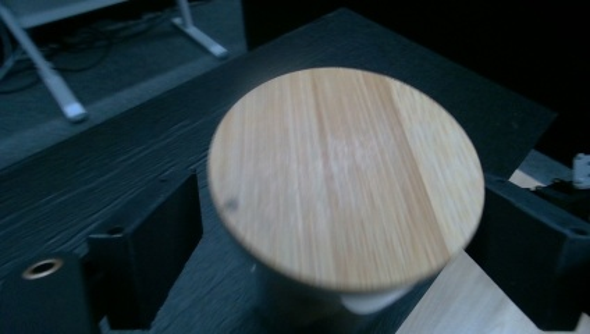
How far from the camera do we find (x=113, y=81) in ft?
5.736

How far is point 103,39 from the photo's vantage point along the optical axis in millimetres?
2008

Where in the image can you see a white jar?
[362,301]

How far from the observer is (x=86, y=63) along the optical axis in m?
1.847

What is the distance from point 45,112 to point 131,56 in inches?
23.34

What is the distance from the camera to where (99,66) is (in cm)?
183.3

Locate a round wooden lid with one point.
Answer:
(347,176)

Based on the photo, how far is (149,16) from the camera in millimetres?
2226

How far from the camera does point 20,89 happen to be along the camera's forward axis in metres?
1.688

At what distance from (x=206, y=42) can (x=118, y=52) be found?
561 millimetres

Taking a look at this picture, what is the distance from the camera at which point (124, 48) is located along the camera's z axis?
195.9 cm

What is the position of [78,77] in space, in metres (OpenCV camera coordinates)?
(-1.272, -0.529, 1.758)

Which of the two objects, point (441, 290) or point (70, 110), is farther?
point (70, 110)

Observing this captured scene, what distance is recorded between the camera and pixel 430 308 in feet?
1.223

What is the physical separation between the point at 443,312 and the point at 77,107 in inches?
71.45

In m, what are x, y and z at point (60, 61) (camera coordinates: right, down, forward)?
(-1.444, -0.649, 1.843)
